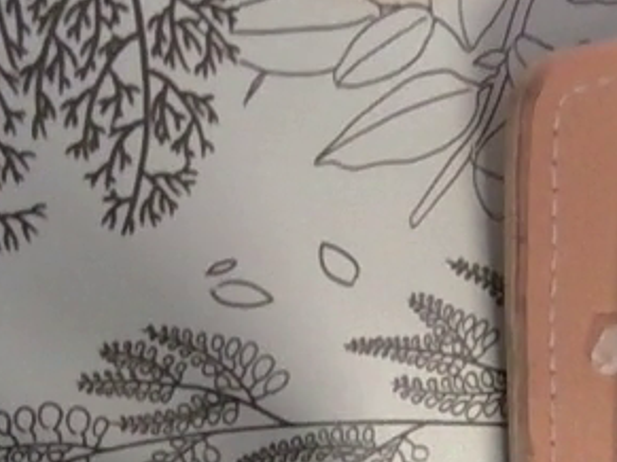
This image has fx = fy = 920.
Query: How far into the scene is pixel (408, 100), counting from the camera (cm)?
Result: 8.9
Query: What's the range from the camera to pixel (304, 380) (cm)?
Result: 9.2
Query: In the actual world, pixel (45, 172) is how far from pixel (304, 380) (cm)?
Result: 3.3
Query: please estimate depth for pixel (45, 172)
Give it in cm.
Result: 7.7
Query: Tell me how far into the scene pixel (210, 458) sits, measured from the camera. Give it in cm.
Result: 9.0
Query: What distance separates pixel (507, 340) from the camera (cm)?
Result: 10.0
